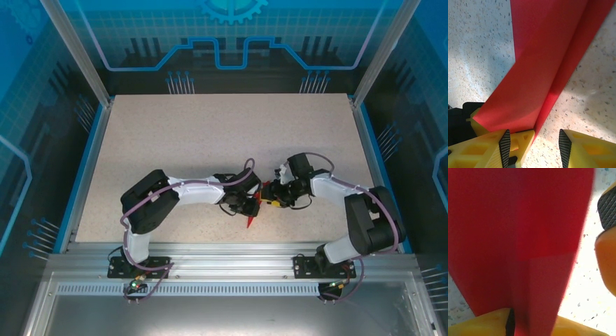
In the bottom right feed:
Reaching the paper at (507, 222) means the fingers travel 0.005 m to the left, 0.048 m up and 0.007 m forward.
